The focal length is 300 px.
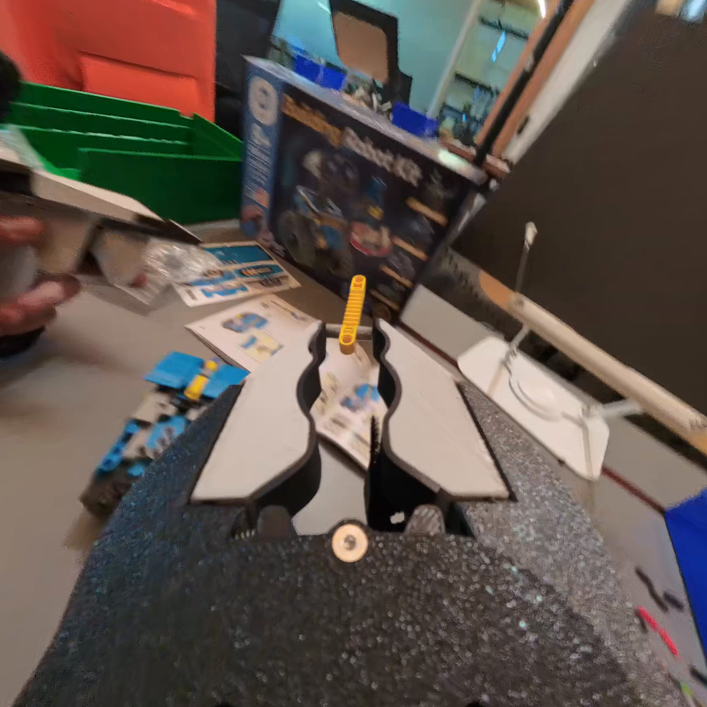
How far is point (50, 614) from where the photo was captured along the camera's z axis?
0.160 m

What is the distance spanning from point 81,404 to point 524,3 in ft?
16.714

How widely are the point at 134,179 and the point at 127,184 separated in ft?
0.034

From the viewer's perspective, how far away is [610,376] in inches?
11.96

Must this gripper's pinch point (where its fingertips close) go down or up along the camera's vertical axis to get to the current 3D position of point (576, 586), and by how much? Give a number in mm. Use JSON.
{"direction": "down", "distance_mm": 54}

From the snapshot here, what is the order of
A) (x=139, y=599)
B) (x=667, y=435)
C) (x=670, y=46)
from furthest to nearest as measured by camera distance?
(x=667, y=435) → (x=670, y=46) → (x=139, y=599)

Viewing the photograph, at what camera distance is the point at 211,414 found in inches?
3.27

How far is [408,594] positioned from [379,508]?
231 mm

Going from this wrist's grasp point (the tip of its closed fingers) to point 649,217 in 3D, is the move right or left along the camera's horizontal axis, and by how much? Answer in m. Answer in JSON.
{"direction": "right", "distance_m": 0.295}

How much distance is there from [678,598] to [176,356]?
1.721 feet

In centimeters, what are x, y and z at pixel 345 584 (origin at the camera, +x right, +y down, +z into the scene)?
(-0.1, 3.6, 4.7)

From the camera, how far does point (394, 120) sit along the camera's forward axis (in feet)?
5.633

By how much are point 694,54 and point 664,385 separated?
1.030 ft

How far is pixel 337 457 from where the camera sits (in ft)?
0.920

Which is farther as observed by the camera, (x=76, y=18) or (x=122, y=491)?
(x=76, y=18)

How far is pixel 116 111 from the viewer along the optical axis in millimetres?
472

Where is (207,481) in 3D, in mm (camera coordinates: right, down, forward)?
(-32, 28, 66)

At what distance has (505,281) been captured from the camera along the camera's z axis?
1.191ft

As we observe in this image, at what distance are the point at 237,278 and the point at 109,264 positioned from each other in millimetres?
187

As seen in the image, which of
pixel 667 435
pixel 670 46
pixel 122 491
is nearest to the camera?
pixel 122 491

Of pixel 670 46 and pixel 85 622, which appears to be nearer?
pixel 85 622

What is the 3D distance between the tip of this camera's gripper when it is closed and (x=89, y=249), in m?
0.235

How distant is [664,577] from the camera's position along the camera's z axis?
30.5cm

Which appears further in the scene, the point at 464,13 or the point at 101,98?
the point at 464,13

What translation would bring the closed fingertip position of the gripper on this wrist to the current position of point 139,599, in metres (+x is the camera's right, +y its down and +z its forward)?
(-0.032, 0.053, -0.107)

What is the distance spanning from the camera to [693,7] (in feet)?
9.695

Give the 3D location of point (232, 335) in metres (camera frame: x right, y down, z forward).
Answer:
(-0.137, -0.020, 0.336)
